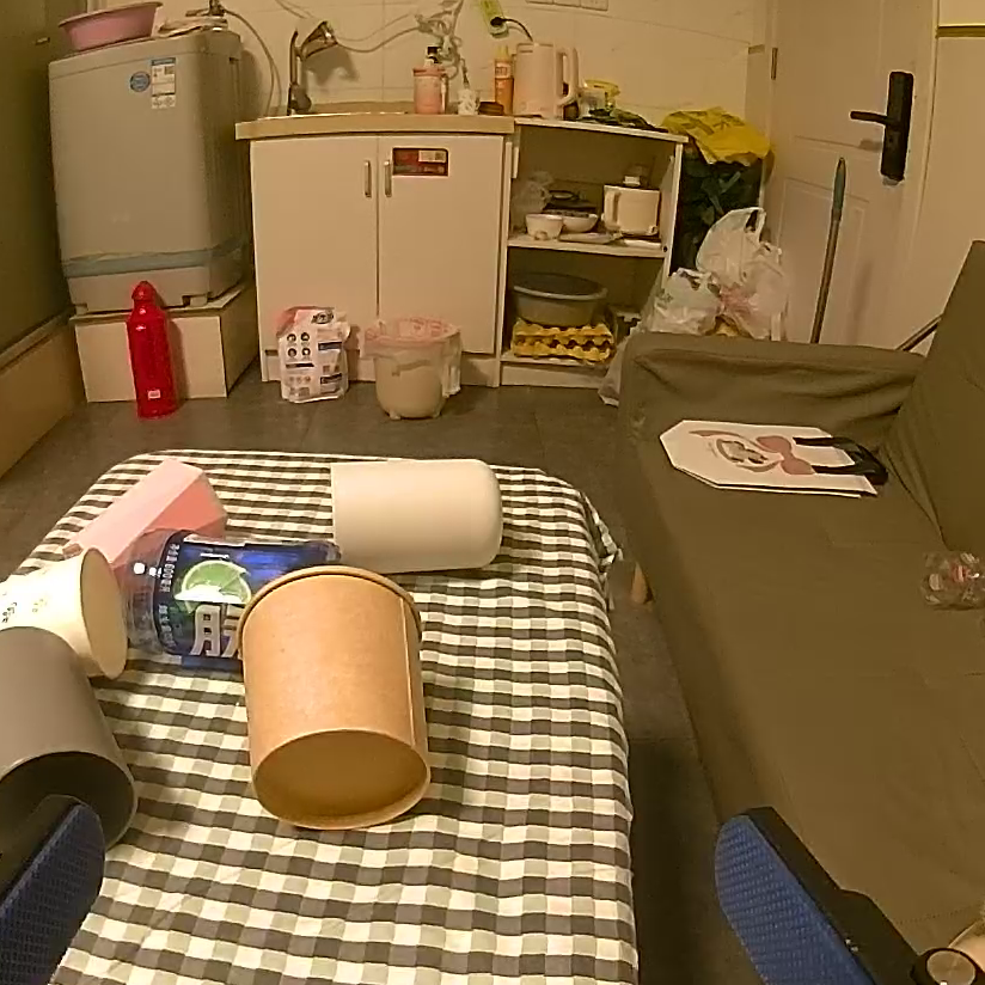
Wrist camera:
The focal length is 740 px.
To hold on to the brown paper cup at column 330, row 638 for as long as possible while panning, which way should the camera go, left or right? Return JSON.
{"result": "left"}
To put the brown paper cup at the image centre by sliding the object itself, should it move left or right? Return JSON.
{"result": "right"}
